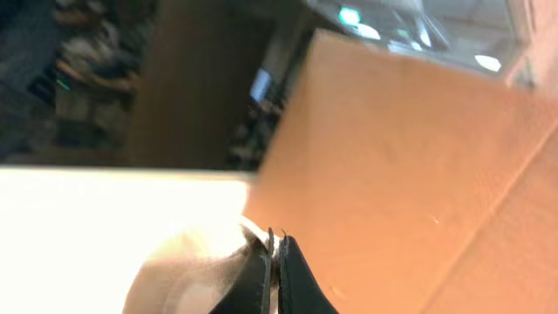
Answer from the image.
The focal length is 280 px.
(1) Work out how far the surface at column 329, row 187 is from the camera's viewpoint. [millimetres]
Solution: approx. 529 mm
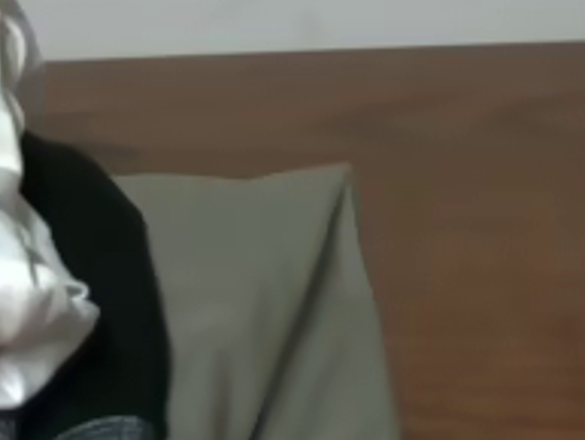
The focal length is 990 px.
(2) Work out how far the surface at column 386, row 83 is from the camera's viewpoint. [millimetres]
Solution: approx. 567 mm
